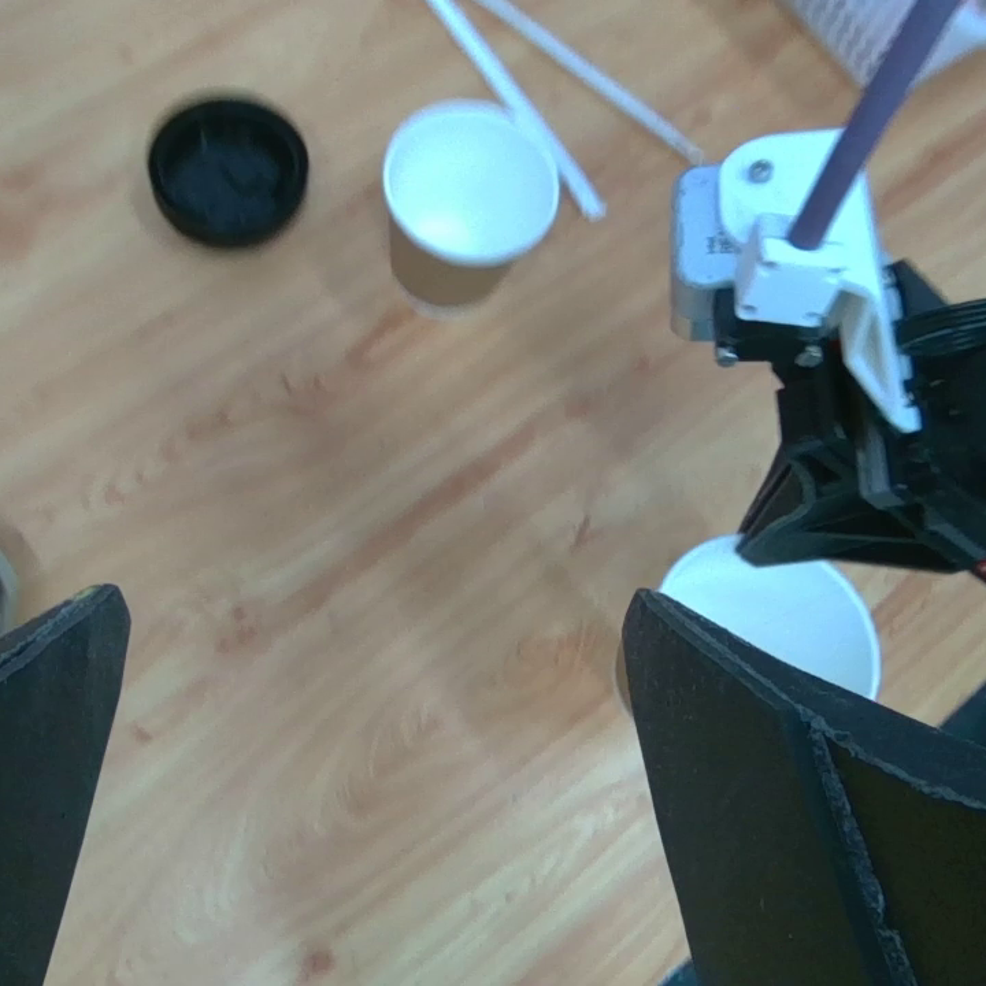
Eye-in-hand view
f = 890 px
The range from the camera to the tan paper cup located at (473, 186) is 17.5 inches.
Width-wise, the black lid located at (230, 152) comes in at 3.5 inches.
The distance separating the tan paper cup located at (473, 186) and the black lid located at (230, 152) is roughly 6.5 inches.
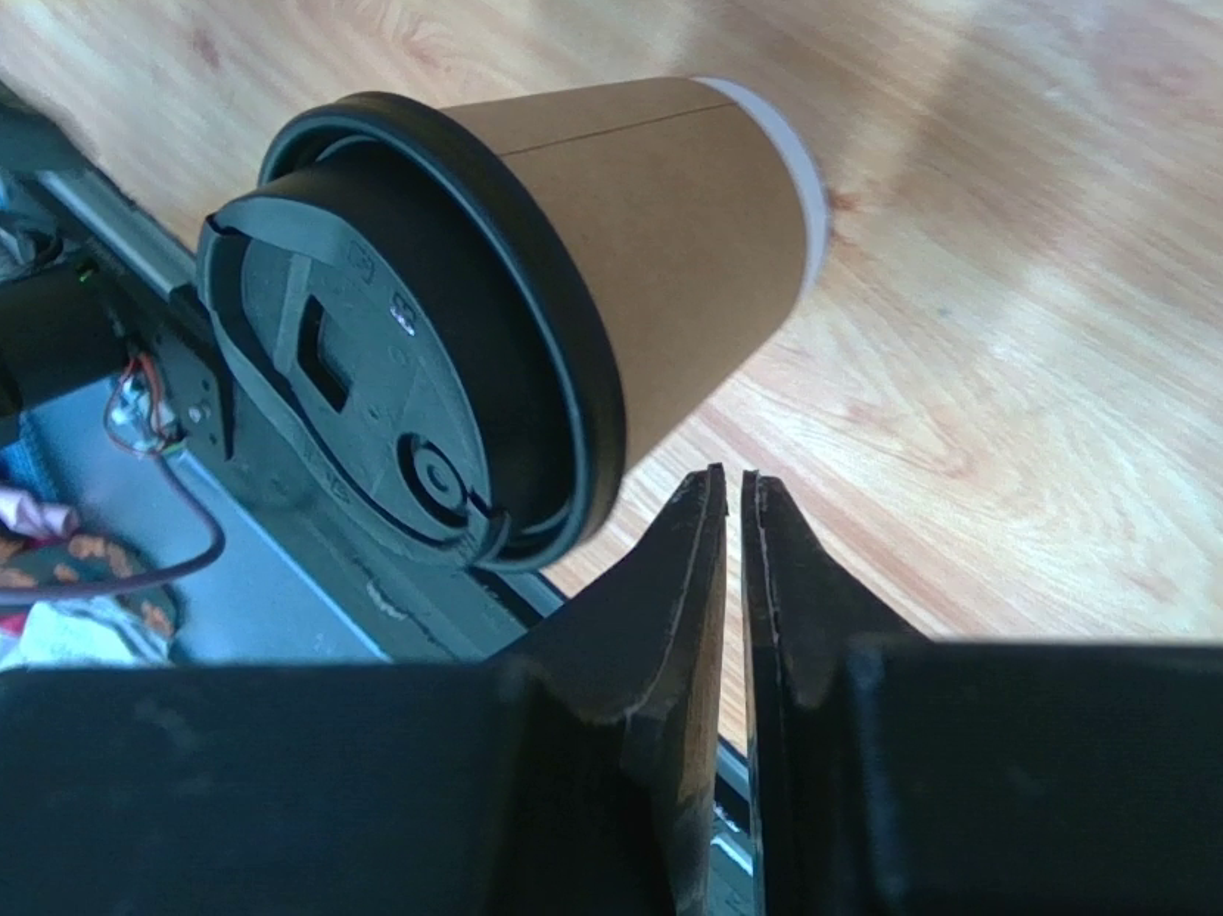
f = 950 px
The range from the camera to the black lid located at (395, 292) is 5.5 inches.
